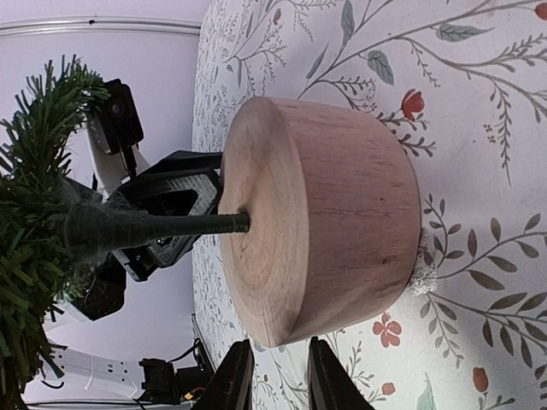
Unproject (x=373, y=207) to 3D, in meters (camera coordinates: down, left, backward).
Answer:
(0.001, -0.031, -0.088)

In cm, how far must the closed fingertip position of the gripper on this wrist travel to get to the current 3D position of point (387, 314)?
5.0

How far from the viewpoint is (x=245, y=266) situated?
0.128m

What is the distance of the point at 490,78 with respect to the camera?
6.7 centimetres

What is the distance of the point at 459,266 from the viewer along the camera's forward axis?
0.269 feet

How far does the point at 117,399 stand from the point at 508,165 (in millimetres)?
949

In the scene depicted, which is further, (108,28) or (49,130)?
(108,28)

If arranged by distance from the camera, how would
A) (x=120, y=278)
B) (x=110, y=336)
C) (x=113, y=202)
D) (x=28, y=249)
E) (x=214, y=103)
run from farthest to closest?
(x=110, y=336) > (x=214, y=103) > (x=120, y=278) > (x=113, y=202) > (x=28, y=249)

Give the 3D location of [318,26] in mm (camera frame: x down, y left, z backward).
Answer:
(-108, -26, -154)

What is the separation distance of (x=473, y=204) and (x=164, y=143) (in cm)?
67.0

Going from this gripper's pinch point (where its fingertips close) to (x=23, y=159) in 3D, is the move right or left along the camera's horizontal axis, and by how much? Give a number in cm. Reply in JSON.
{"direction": "left", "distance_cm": 10.3}

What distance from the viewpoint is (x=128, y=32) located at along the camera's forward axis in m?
0.573

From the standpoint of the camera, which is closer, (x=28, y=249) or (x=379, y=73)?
(x=28, y=249)

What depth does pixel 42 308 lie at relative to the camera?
0.261 feet

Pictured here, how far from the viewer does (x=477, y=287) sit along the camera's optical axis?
75mm

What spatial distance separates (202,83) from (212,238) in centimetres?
29.0

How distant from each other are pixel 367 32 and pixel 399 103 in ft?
0.141

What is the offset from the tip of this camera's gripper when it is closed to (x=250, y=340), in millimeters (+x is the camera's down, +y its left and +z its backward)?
(88, 26, -183)

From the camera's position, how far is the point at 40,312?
7.9cm

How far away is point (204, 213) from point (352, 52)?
4.71 inches

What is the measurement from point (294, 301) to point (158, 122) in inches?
25.75

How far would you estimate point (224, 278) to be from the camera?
0.368 m

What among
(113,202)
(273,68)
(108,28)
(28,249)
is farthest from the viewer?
(108,28)

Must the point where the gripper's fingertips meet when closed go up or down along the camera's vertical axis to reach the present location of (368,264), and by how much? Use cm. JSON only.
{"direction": "up", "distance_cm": 3.3}

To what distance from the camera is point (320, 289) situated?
0.084 meters

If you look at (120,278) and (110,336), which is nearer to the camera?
(120,278)

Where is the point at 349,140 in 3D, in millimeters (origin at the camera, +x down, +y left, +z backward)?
(-21, -25, -93)
